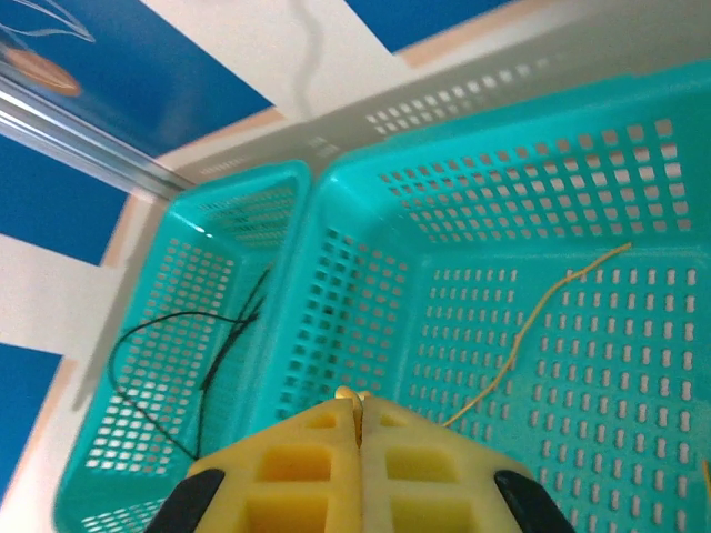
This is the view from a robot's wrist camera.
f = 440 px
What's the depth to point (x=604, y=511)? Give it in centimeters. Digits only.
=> 22.0
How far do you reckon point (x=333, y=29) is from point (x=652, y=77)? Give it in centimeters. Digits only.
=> 17.5
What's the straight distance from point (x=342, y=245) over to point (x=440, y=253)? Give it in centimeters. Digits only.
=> 8.0
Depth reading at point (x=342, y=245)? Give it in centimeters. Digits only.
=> 31.8
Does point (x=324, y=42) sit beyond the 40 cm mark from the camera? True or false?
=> False
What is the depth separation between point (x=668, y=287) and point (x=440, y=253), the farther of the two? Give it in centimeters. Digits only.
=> 10.7
